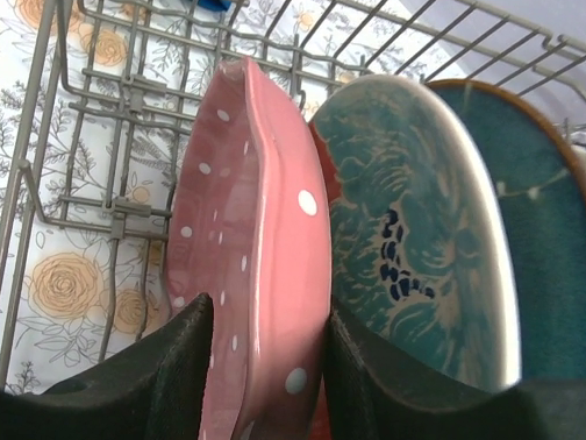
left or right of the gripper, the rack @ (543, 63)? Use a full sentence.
With the gripper as reference, the rack @ (543, 63) sits to the right.
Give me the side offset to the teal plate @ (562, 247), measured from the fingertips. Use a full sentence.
Measured sideways from the fingers, the position of the teal plate @ (562, 247) is 0.091 meters to the right.
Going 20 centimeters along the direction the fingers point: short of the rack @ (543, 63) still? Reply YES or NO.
YES
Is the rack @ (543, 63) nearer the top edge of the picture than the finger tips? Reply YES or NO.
YES.
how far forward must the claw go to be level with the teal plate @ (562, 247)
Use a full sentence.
Ignoring sideways offset, the teal plate @ (562, 247) is ahead of the fingertips along the tool axis by 0.007 meters.
